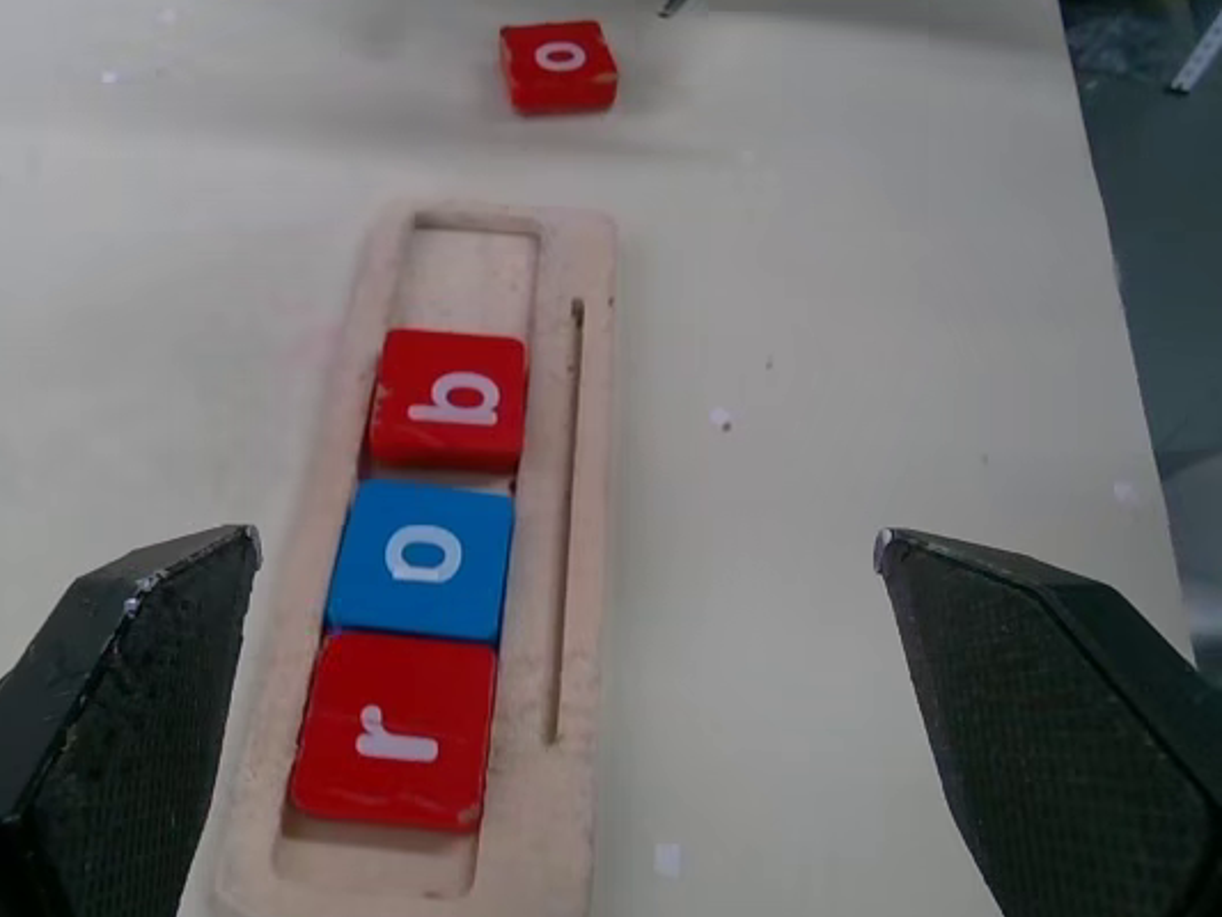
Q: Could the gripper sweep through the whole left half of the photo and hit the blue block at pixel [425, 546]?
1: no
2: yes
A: 2
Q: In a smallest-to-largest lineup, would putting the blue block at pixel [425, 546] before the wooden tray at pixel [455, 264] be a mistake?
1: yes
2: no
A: 2
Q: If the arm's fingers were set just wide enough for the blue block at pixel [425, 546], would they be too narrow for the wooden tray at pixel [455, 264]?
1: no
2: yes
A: 2
